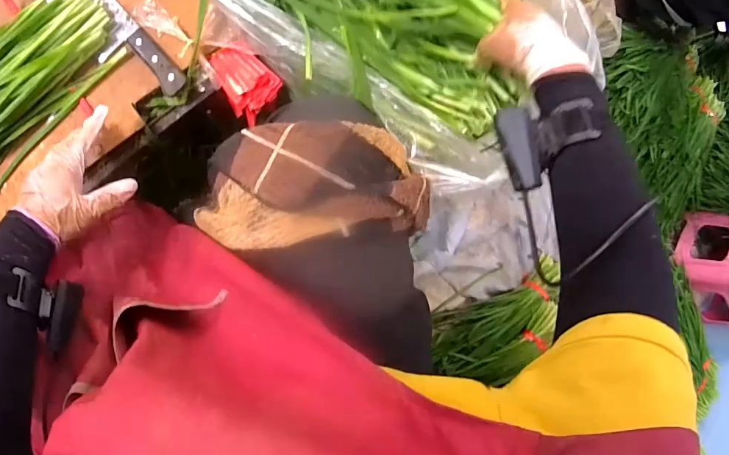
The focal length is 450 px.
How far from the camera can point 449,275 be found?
967 mm

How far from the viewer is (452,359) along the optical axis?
0.93m

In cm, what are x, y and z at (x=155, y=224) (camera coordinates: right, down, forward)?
(-28.5, 0.3, 57.6)

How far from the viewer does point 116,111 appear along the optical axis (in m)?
0.48

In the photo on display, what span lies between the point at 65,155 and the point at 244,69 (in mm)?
247

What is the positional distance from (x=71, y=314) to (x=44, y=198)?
112mm

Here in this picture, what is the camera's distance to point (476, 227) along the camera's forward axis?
0.97 meters

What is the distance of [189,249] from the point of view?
47.1cm

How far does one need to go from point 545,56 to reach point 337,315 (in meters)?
0.31

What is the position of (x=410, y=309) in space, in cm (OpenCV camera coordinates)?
(4.7, 8.4, 45.6)

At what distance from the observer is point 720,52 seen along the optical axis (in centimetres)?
112.3

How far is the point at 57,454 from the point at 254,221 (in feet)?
0.89

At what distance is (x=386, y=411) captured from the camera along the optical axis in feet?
0.85

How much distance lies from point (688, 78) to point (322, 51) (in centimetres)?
121.3

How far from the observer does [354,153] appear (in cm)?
40.4

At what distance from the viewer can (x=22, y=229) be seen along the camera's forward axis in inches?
12.26

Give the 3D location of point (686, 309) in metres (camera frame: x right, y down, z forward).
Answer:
(0.876, 0.267, 1.001)
